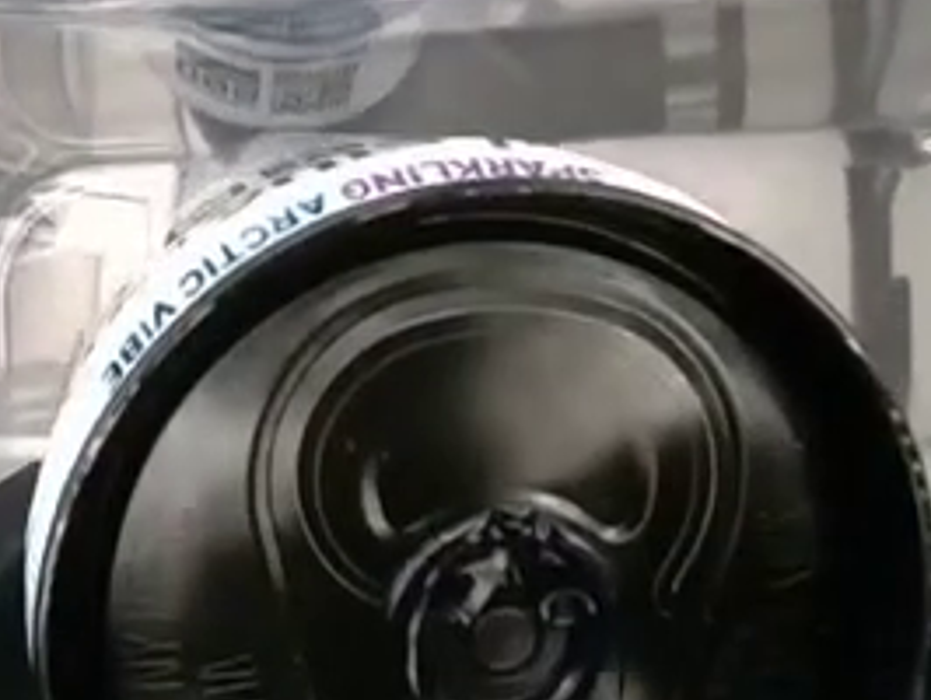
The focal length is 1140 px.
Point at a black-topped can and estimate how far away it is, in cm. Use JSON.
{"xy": [484, 519], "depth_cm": 7.0}
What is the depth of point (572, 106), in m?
0.221
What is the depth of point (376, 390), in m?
0.069
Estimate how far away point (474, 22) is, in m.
0.225
